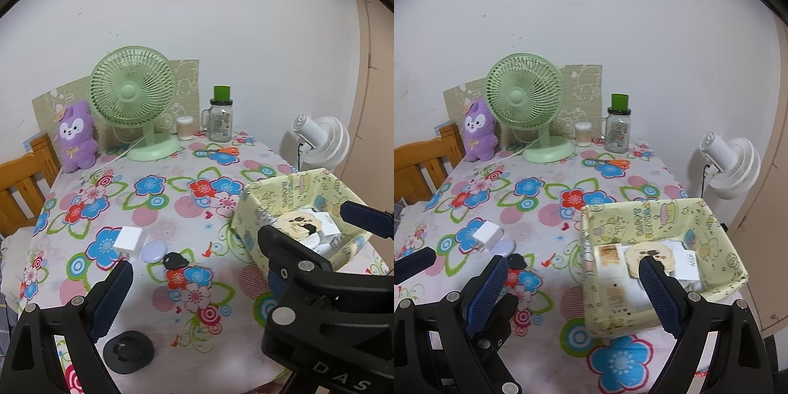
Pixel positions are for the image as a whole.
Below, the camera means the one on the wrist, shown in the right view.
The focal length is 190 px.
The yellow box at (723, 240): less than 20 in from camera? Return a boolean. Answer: True
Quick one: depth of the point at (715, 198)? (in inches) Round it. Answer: 39 in
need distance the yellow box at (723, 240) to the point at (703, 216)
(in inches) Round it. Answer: 2 in
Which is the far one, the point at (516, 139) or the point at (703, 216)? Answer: The point at (516, 139)
